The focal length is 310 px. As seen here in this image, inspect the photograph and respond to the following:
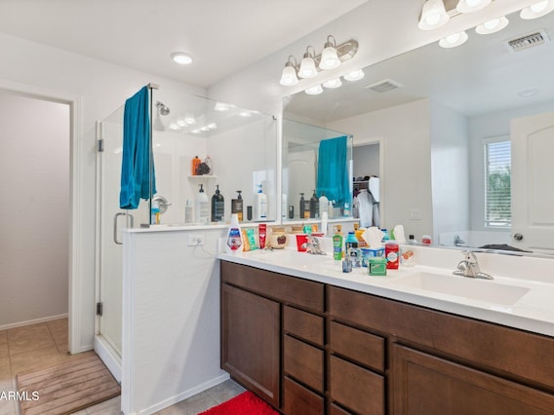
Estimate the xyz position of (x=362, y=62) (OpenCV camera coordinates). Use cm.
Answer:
(51, -87, 188)

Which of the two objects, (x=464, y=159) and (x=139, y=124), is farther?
(x=139, y=124)

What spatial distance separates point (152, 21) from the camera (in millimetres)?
2063

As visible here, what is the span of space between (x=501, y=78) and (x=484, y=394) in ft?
4.12

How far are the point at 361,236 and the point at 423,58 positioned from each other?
0.98m

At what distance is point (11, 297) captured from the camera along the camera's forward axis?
3003mm

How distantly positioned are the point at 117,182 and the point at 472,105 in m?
2.30

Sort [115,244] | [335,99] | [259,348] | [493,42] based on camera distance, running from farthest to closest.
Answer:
[115,244], [335,99], [259,348], [493,42]

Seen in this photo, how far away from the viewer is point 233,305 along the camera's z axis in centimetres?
192

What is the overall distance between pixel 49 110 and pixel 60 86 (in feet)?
3.26

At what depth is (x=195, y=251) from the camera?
1.93 metres

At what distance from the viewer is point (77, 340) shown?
97.7 inches

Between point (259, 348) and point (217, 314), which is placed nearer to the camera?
point (259, 348)

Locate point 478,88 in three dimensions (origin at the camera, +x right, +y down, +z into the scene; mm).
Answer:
(925, -548, 1425)

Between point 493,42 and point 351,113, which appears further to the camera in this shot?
point 351,113

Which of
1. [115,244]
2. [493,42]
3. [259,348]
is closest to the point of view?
[493,42]

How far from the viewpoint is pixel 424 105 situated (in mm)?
1619

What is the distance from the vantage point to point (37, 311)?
3.14m

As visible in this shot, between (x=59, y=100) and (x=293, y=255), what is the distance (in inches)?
85.2

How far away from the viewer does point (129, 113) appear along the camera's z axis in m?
2.11

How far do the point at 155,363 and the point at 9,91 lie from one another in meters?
2.15

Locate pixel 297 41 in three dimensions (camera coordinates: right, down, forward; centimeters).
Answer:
(15, -120, 226)

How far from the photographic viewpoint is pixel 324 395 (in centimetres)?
137
